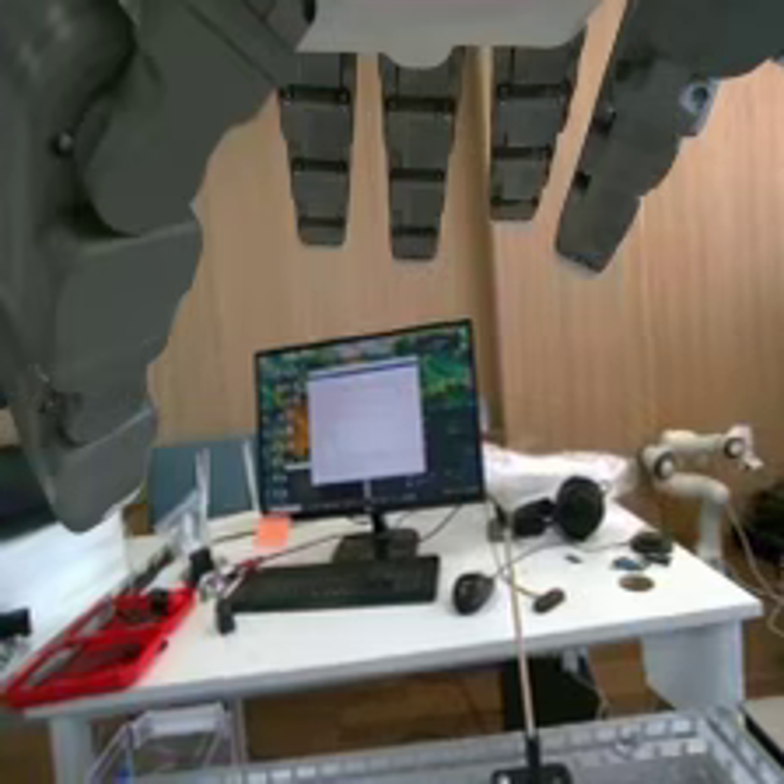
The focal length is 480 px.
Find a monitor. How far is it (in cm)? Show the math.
Position in the image: (369, 421)
Opposite edges: (260, 435), (476, 422)
Apparent size = √((476 − 260)² + (435 − 422)²) = 216 px
Real size ≈ 51.7 cm
Depth = focal length × real size ÷ apparent size = 480 × 51.7 ÷ 216 = 114.9 cm
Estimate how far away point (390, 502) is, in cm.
110.0
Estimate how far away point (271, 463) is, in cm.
115.2
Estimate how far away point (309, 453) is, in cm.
113.9
